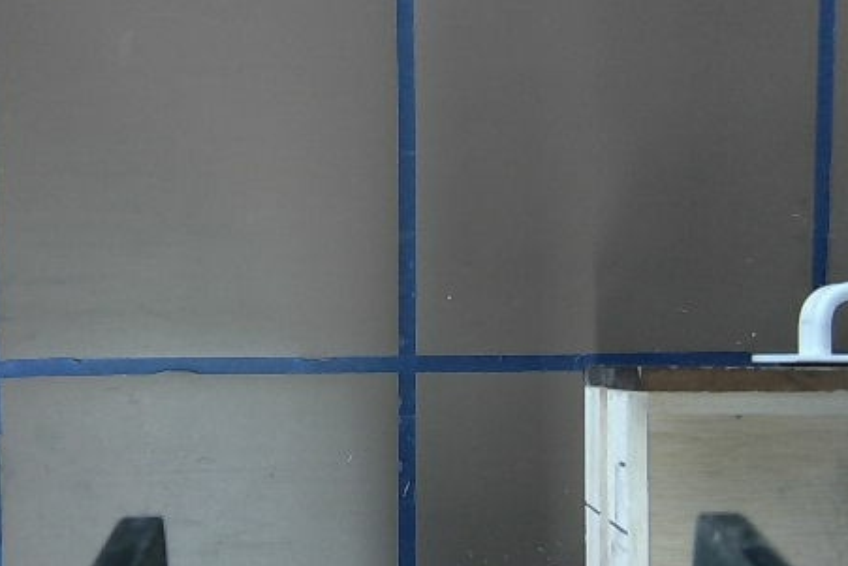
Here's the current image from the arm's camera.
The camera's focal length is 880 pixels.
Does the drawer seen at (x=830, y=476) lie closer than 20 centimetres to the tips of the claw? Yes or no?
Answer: No.
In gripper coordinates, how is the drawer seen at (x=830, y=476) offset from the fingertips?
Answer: Right by 19.3 centimetres, down by 8.3 centimetres and forward by 22.9 centimetres.
